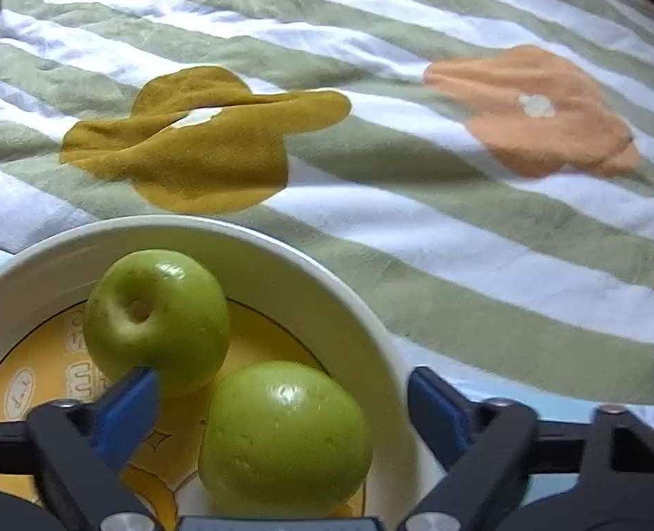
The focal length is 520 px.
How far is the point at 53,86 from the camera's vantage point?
56.3cm

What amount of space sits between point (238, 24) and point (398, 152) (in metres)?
0.320

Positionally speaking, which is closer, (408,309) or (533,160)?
(408,309)

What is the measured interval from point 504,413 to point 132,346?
0.380 ft

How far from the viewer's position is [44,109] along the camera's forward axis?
54.0cm

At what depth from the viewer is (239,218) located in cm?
45.8

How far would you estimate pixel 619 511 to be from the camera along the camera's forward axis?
0.184 ft

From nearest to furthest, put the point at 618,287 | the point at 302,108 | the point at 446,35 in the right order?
the point at 618,287, the point at 302,108, the point at 446,35

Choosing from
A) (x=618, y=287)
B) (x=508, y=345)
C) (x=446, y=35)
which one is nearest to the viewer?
(x=508, y=345)

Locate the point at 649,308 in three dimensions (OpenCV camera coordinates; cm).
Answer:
(31.9, 4.4, 43.9)

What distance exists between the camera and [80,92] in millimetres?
557

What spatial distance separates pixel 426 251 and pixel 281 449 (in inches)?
13.88

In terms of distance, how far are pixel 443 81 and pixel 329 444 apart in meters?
0.556

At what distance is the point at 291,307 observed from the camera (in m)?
0.200

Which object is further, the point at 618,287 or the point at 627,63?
the point at 627,63

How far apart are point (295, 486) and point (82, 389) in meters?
0.105

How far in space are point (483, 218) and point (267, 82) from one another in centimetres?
29.2

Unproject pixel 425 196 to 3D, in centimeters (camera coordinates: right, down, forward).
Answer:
(9.7, -6.7, 49.8)

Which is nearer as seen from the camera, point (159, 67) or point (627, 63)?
point (159, 67)

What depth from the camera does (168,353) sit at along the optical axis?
0.159 meters

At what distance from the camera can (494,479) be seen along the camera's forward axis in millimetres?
70

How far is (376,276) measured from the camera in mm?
446

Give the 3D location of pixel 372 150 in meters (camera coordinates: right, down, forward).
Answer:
(0.045, -0.112, 0.498)
